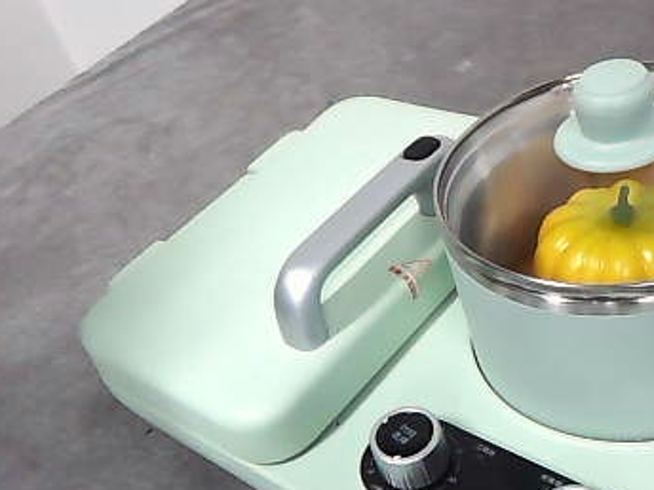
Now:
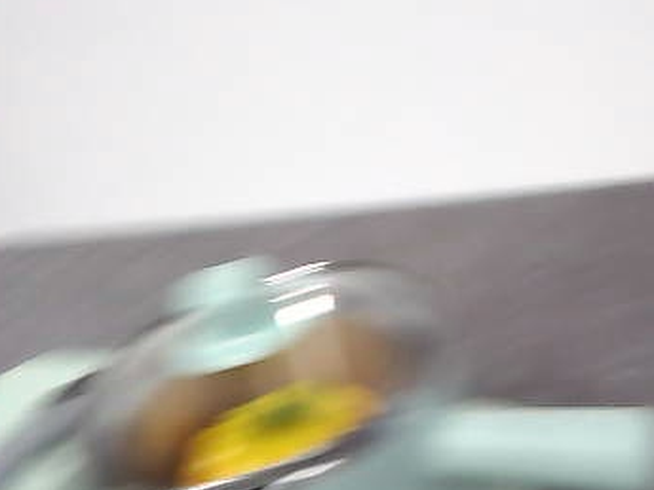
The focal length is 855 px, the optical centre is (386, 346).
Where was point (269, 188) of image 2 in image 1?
out of view
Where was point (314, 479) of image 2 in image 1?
out of view
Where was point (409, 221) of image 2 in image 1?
out of view
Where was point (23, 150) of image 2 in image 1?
out of view
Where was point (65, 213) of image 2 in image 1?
out of view
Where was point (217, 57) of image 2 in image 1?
out of view
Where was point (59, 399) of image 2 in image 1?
[406, 156]
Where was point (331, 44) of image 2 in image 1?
out of view
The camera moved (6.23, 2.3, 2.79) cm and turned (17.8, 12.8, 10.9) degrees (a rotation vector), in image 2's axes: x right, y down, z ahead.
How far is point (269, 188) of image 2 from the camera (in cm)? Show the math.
Same point in image 1: out of view, so can't triangulate
Depth by eye ≈ 88.8 cm
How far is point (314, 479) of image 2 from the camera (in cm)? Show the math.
Same point in image 1: out of view, so can't triangulate
Depth by eye ≈ 29.5 cm
